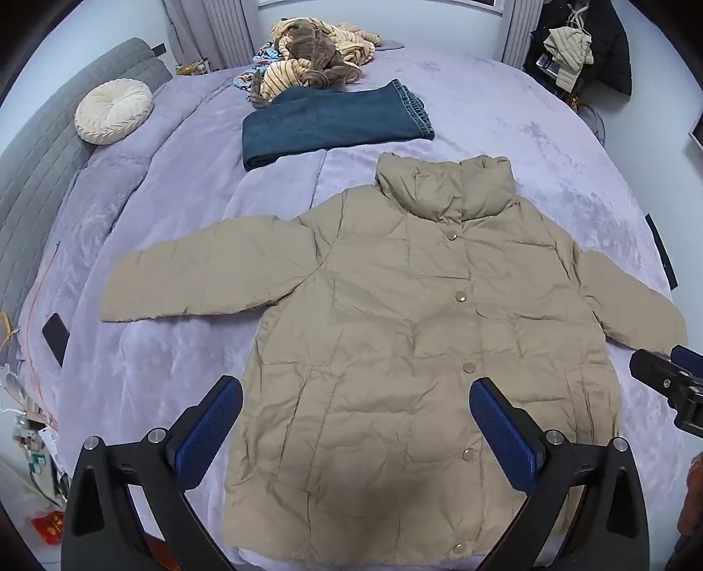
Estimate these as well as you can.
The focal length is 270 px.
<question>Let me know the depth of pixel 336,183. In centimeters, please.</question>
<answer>Around 46.8 centimeters</answer>
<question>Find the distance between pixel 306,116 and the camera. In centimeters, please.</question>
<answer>Around 52.5 centimeters</answer>
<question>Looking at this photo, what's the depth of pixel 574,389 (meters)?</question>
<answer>Around 0.266 meters</answer>
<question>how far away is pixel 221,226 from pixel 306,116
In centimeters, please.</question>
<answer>Around 35.3 centimeters</answer>
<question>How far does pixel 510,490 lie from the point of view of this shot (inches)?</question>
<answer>Around 8.9 inches</answer>
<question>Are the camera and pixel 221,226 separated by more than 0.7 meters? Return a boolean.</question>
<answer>False</answer>
